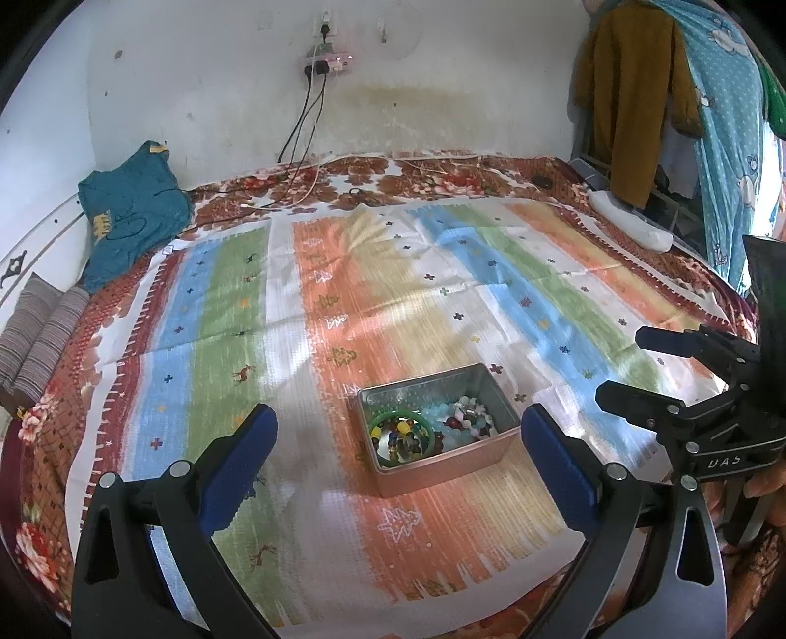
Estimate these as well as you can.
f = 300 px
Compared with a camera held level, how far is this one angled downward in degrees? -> about 42°
